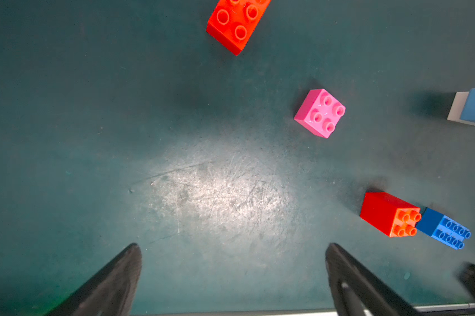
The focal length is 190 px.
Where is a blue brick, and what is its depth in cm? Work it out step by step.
Location: (437, 225)
Endpoints: (438, 240), (450, 218)
Size in the image = sqrt((450 - 438)^2 + (240 - 218)^2) = 25 px
Physical size: about 2.9 cm
Distance from the camera = focal length * physical size / size in the image = 190 * 2.9 / 25 = 22.0 cm
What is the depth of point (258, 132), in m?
0.180
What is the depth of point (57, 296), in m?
0.173
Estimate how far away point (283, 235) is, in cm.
21.1
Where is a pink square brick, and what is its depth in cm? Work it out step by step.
Location: (319, 113)
Endpoints: (303, 102), (336, 123)
Size in the image = sqrt((336 - 303)^2 + (123 - 102)^2) = 39 px
Physical size: about 3.5 cm
Distance from the camera = focal length * physical size / size in the image = 190 * 3.5 / 39 = 17.1 cm
